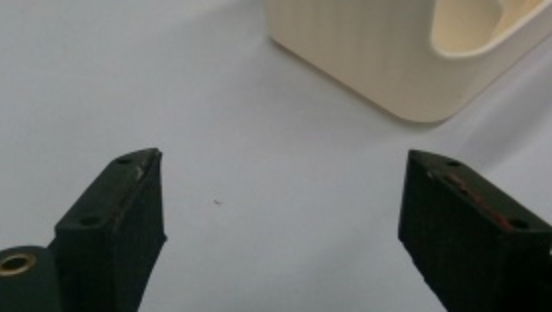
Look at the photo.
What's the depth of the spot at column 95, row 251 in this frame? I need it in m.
It's about 0.068m away.
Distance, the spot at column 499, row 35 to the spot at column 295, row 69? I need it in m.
Straight line: 0.108m.
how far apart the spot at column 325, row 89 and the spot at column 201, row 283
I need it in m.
My estimate is 0.133m.
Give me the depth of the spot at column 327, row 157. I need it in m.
Roughly 0.220m from the viewpoint.
